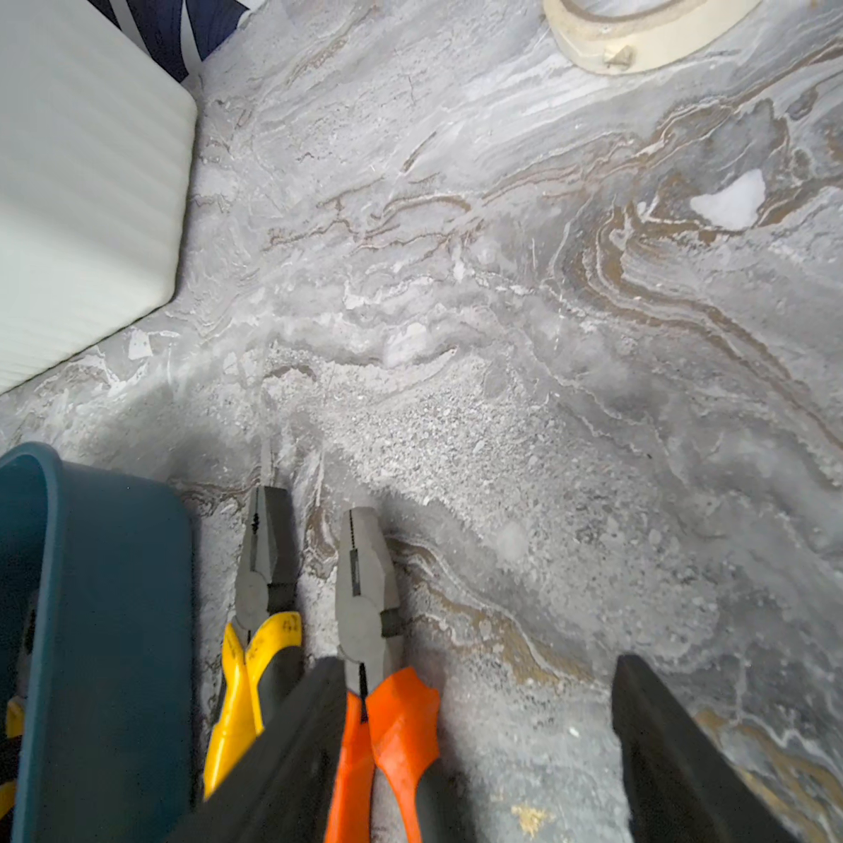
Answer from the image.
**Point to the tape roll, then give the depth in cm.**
column 641, row 29, 16.9 centimeters

